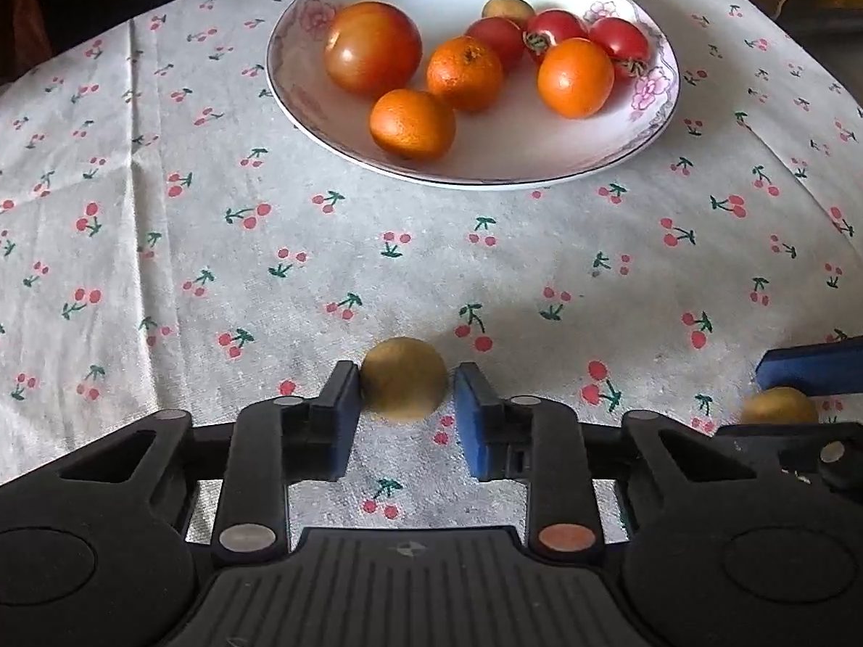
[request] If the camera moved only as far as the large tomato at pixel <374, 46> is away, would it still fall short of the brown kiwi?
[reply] No
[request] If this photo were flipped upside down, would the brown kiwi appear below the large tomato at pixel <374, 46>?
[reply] No
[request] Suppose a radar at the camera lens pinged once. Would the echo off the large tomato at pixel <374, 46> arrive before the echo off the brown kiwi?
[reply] No
